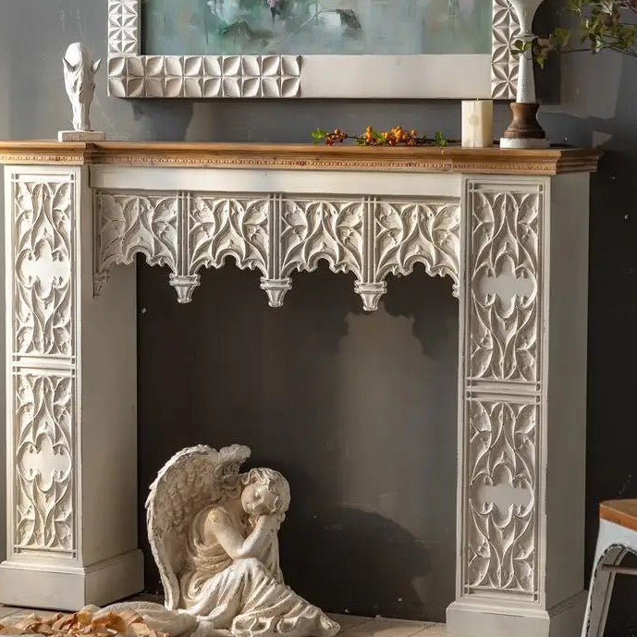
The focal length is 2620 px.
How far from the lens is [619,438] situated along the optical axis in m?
7.33

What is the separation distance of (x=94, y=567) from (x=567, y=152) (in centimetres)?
207

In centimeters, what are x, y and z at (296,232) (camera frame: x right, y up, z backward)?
(-6, 24, -732)

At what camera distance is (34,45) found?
815cm

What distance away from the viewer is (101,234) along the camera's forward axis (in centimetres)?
770

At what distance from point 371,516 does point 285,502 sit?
294 mm

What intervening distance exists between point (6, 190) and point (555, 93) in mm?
1660

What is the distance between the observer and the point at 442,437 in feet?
25.1

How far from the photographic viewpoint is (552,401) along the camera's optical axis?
6.96 meters

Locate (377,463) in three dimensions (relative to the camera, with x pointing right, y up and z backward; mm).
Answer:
(176, -431, -7779)

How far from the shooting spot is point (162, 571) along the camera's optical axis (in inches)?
302

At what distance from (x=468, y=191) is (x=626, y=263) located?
574 mm

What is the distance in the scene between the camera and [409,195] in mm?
7095

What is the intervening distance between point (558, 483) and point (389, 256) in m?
0.77

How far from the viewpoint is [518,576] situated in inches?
278

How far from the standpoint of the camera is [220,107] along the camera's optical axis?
25.8 feet

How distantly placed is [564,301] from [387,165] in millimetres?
600

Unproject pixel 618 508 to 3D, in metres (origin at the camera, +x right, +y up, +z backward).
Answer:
(0.64, -0.40, -5.55)
